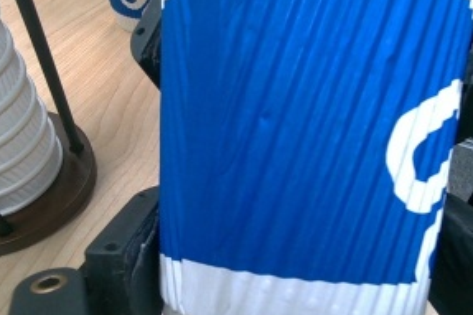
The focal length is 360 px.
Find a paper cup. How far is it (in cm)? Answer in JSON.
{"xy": [312, 89], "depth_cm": 5.4}
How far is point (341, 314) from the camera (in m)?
0.06
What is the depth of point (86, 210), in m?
0.21
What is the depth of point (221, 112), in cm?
5.7
